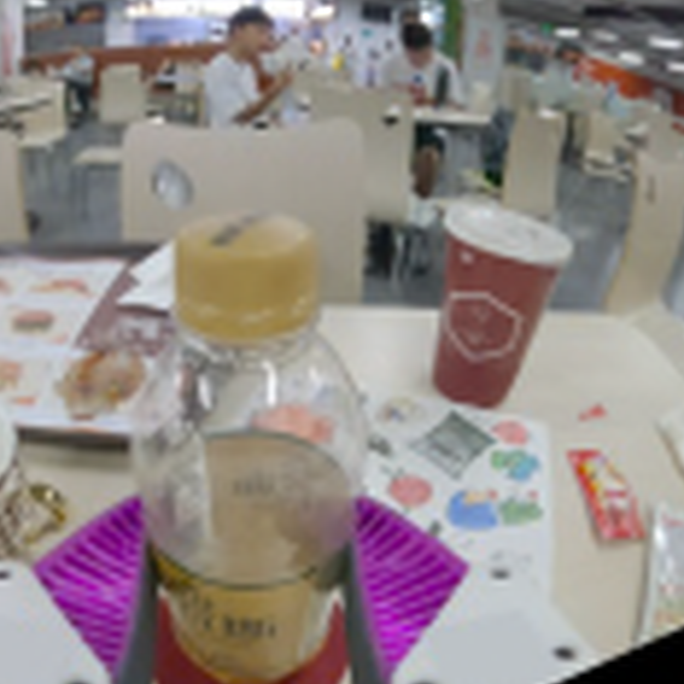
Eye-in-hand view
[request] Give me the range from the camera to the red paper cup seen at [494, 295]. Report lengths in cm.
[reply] 30.9 centimeters
